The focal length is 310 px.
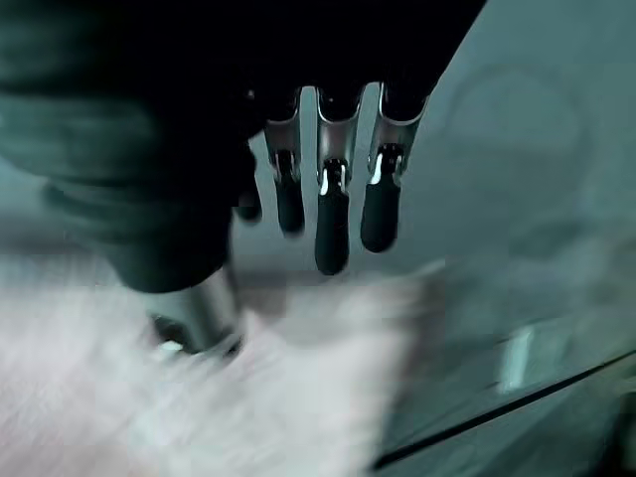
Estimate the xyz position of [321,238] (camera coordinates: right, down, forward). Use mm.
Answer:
(8, -7, 137)

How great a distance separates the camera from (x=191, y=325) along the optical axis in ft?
0.486

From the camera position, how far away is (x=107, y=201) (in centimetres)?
8.0

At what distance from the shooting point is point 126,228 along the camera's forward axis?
0.087 metres

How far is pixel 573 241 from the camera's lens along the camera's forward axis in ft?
1.383

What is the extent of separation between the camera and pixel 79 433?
0.195 meters

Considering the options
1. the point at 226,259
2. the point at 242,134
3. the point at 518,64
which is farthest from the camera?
the point at 518,64

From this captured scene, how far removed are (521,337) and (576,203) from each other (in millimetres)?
189

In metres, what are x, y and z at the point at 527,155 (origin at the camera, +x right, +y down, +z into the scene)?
(0.243, -0.105, 0.341)

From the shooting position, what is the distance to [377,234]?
5.08 inches

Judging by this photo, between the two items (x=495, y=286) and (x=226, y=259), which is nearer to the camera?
(x=226, y=259)

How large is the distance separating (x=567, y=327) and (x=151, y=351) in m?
0.571

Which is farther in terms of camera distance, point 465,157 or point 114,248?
point 465,157

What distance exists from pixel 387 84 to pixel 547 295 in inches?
18.86

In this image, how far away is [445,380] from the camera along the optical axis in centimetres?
39.2

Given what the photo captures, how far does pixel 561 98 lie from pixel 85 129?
446 millimetres

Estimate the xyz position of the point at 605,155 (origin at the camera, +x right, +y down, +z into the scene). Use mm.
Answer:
(384, -123, 395)

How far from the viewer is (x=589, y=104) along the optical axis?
0.357m

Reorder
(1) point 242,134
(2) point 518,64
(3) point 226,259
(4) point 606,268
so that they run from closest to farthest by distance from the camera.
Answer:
(1) point 242,134 < (3) point 226,259 < (2) point 518,64 < (4) point 606,268

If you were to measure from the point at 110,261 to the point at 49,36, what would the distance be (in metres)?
0.074

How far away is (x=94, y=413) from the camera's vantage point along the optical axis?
20.1cm

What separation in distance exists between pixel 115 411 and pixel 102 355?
1.65 inches

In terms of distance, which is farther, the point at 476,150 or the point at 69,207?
the point at 476,150
